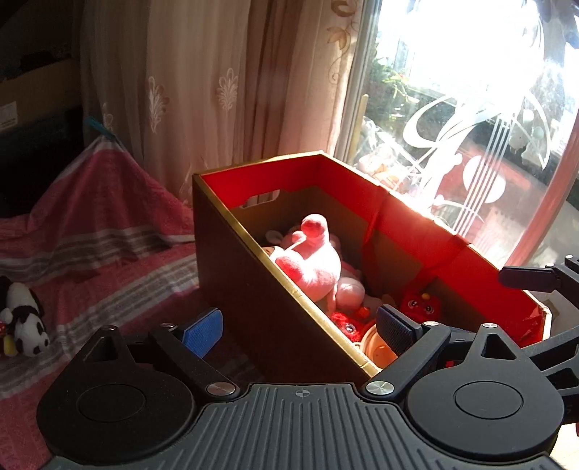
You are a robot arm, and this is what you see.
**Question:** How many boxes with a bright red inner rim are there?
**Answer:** One

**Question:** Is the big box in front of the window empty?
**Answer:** No, the big box has things inside it.

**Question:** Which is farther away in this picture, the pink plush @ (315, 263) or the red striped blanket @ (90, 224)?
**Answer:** red striped blanket

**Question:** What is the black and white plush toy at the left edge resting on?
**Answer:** It is resting on a red striped blanket.

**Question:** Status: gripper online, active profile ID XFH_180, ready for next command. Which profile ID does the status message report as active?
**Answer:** The active profile ID is XFH_180.

